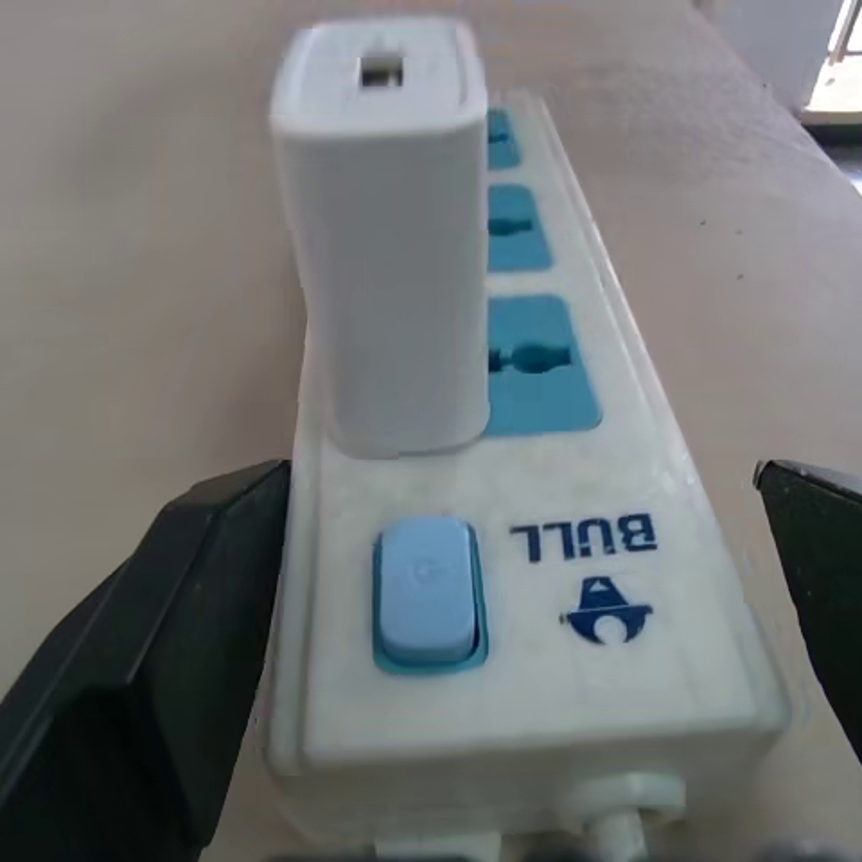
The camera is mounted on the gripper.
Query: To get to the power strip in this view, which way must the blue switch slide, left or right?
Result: Right.
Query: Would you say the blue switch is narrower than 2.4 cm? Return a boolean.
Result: True
